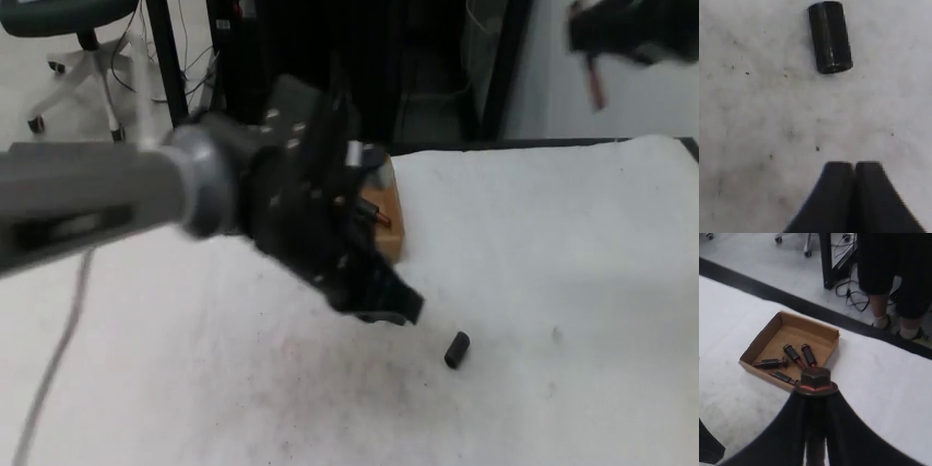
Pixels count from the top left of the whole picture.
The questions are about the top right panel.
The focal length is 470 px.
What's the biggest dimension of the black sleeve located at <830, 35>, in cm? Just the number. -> 3.5
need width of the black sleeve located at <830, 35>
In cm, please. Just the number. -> 1.8
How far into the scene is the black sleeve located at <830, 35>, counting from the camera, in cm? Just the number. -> 22.2
